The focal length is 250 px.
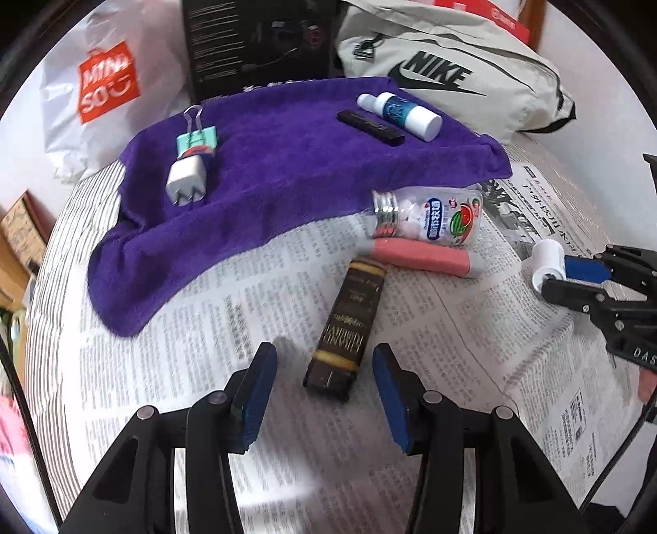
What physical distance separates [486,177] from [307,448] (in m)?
0.284

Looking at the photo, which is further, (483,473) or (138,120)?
(138,120)

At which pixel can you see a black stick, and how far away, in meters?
(370, 127), 0.220 meters

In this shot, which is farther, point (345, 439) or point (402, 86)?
point (402, 86)

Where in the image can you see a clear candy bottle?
[431,218]

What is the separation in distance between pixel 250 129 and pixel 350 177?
0.535ft

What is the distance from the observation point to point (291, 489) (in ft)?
0.290

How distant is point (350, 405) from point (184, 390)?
88 millimetres

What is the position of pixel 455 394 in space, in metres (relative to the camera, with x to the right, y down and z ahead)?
(0.069, 0.058, 0.113)

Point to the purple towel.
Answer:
(288, 173)

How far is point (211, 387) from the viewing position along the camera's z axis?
115mm

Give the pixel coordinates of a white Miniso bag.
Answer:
[95, 103]

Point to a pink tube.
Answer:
[423,257]

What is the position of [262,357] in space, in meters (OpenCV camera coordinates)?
(-0.027, 0.031, 0.103)

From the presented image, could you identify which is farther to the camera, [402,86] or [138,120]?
[402,86]

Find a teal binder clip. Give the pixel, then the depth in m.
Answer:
(197, 138), 0.198 m

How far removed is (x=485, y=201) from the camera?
19.5 cm

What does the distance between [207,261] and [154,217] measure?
68mm

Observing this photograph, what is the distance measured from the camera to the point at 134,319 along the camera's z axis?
12.2cm

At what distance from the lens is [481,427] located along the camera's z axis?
0.200 feet

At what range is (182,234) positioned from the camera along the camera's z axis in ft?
0.402

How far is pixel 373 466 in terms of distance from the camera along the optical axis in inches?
3.70

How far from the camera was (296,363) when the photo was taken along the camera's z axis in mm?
124
